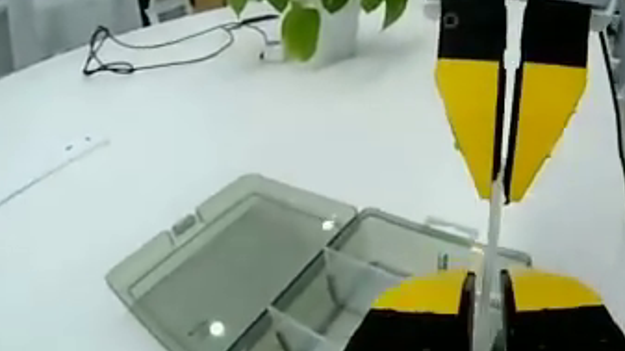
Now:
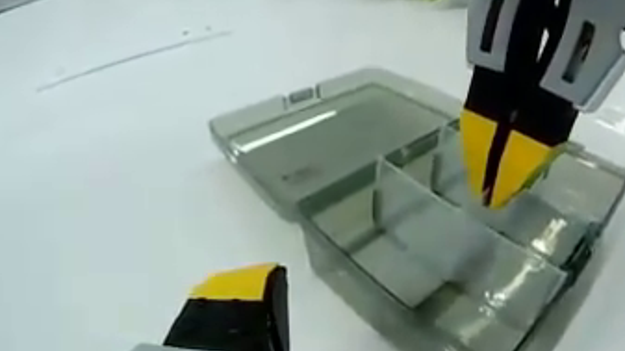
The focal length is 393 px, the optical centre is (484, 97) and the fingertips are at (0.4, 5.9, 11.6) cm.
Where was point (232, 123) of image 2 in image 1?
[127, 272]
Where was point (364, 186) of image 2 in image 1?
[266, 331]
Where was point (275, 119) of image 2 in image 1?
[166, 258]
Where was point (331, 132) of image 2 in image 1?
[221, 267]
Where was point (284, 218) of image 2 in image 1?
out of view
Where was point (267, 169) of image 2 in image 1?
[173, 324]
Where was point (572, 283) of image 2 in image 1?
out of view
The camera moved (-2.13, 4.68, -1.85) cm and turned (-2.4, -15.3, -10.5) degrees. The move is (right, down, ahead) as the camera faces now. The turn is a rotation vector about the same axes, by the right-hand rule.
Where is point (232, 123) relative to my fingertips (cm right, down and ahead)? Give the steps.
Match in image 1: (127, 272)
Lens distortion: too large to triangulate
Depth by eye ≈ 22.4 cm
Right of the camera ≈ -16.9 cm
Down from the camera ≈ 1.7 cm
From the fingertips = (right, down, depth) - fingertips = (-16.9, 1.7, 22.4) - (0.4, 5.9, 11.6) = (-17.3, -4.2, 10.8) cm
Between the fingers? no
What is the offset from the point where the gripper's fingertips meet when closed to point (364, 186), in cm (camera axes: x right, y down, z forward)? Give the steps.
Match in image 1: (266, 331)
Lens distortion: too large to triangulate
Depth by eye ≈ 20.1 cm
Right of the camera ≈ -6.5 cm
Down from the camera ≈ 4.8 cm
From the fingertips = (right, down, depth) - fingertips = (-6.5, 4.8, 20.1) - (0.4, 5.9, 11.6) = (-6.9, -1.1, 8.5) cm
Between the fingers? no
